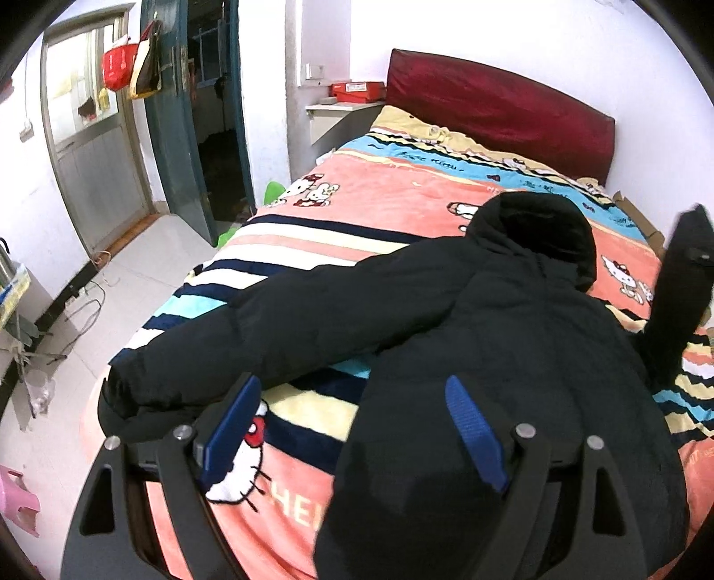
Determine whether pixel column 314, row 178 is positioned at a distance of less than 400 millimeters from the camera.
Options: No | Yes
No
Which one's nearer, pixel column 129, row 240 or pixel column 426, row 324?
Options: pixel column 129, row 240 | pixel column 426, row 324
pixel column 426, row 324
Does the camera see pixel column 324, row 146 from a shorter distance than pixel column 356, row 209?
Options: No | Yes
No
